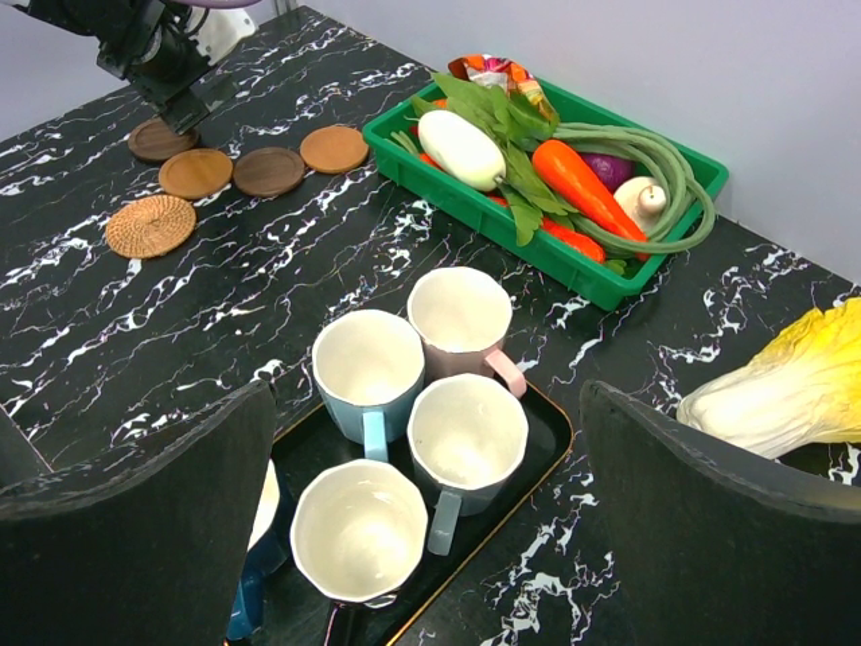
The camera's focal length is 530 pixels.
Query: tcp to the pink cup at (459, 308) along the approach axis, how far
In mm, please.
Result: 215 mm.
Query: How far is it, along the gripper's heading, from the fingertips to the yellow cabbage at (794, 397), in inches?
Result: 5.9 in.
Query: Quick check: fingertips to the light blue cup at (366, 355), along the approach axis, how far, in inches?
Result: 6.7 in.
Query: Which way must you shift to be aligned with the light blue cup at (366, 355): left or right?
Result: Left.
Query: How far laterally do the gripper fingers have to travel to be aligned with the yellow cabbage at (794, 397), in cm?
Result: Right 29.6 cm.
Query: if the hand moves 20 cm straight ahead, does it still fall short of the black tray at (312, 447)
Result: No.
